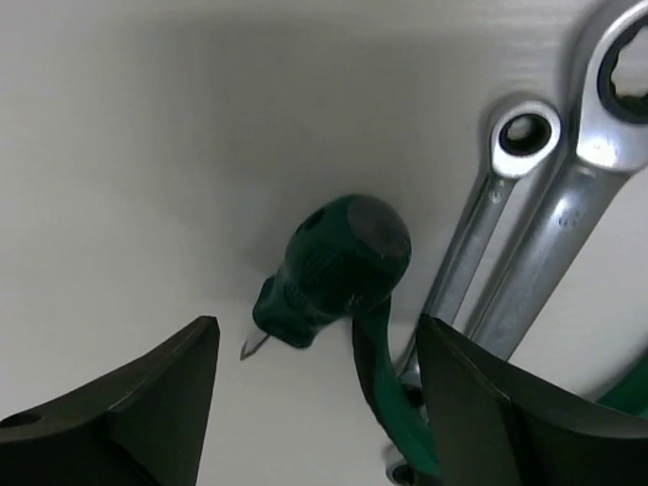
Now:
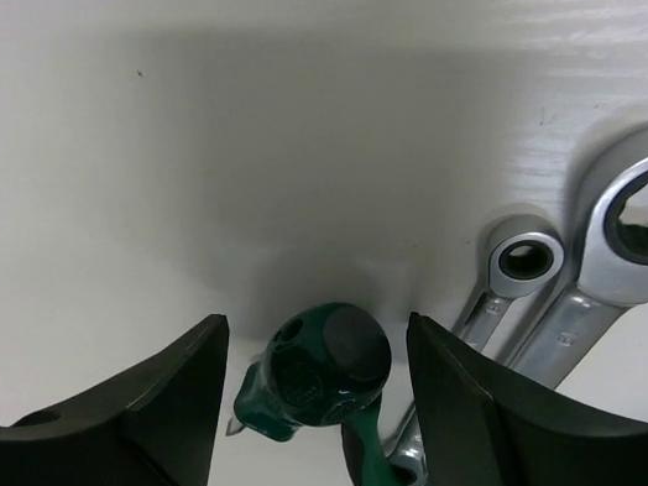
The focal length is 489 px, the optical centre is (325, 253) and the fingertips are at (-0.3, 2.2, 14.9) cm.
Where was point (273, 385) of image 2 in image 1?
[298, 275]
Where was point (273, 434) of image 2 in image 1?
[293, 340]
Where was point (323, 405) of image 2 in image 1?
[344, 294]
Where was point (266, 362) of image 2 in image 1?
[290, 255]
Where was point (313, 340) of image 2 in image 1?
[336, 225]
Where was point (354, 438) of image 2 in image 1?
[365, 343]
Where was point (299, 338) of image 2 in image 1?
[323, 225]
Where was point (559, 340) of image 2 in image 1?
[561, 223]
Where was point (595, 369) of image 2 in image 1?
[599, 251]
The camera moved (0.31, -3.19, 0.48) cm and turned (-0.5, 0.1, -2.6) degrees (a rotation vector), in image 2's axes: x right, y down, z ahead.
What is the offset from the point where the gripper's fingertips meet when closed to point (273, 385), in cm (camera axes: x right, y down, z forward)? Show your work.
Same point in image 1: (298, 275)
Lens distortion: small
Without the rotation = (298, 275) rotated by (0.5, -0.1, 2.6) degrees = (296, 269)
Parallax in y = 269 − 385 = -116 px
Pixels from centre = 269 − 253 = 16 px
Depth = (focal length × move down − pixels from centre × move ahead) / parallax = (489 × (-3.19) − 16 × 0.48) / (-116) = (-1559.91 − 7.68) / (-116) = -1567.59 / (-116) = 13.5 cm
Right of the camera = (x − centre x) × depth / focal length = (273 − 325) × 13.5 / 489 = -1.4 cm
Down from the camera = (y − centre y) × depth / focal length = (385 − 253) × 13.5 / 489 = 3.6 cm
From the fingertips = (right, down, depth) − fingertips = (-1.4, 3.6, 13.5) − (-0.3, 2.2, 14.9) = (-1.1, 1.4, -1.4) cm
Between the fingers? yes
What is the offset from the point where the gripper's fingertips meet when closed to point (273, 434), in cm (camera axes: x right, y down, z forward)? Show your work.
Same point in image 1: (293, 340)
Lens distortion: small
Without the rotation = (293, 340) rotated by (0.5, -0.1, 2.6) degrees = (288, 334)
Parallax in y = 334 − 434 = -100 px
Pixels from centre = 334 − 253 = 81 px
Depth = (focal length × move down − pixels from centre × move ahead) / parallax = (489 × (-3.19) − 81 × 0.48) / (-100) = (-1559.91 − 38.88) / (-100) = -1598.79 / (-100) = 16.0 cm
Right of the camera = (x − centre x) × depth / focal length = (273 − 325) × 16.0 / 489 = -1.7 cm
Down from the camera = (y − centre y) × depth / focal length = (434 − 253) × 16.0 / 489 = 5.9 cm
From the fingertips = (right, down, depth) − fingertips = (-1.7, 5.9, 16.0) − (-0.3, 2.2, 14.9) = (-1.4, 3.7, 1.1) cm
Between the fingers? no
